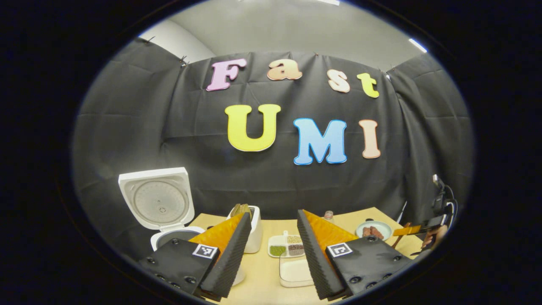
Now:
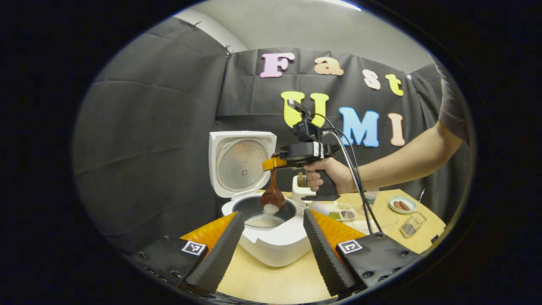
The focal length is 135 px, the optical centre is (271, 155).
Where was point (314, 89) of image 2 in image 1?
[265, 100]
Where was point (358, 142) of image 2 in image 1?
[319, 160]
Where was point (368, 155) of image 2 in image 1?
[332, 174]
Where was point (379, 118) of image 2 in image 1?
[347, 127]
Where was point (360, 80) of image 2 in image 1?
[324, 83]
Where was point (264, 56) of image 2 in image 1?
[214, 65]
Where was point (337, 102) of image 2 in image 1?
[293, 113]
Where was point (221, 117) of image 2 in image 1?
[169, 138]
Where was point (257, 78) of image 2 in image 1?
[204, 92]
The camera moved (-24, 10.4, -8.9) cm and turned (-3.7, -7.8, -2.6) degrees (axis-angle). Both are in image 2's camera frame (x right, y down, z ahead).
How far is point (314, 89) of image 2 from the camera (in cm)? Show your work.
In image 1: (265, 100)
Lens distortion: too large to triangulate
Estimated depth ≈ 86.3 cm
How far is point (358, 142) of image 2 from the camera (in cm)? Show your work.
In image 1: (319, 160)
Lens distortion: too large to triangulate
Estimated depth ≈ 85.1 cm
